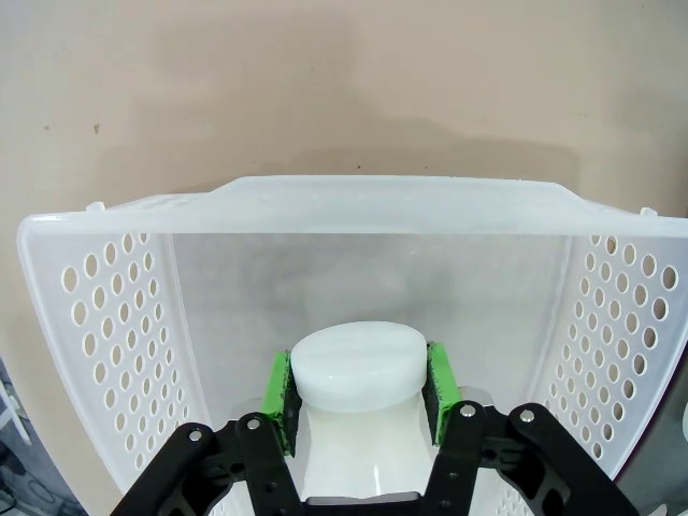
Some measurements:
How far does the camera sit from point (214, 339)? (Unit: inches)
6.9 inches
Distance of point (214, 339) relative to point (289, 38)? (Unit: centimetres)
13.6 centimetres
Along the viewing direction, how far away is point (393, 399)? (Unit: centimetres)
12.6 centimetres
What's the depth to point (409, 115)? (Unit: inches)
5.6 inches
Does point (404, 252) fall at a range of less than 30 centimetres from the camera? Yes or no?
yes
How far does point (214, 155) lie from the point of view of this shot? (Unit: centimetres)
14.8 centimetres
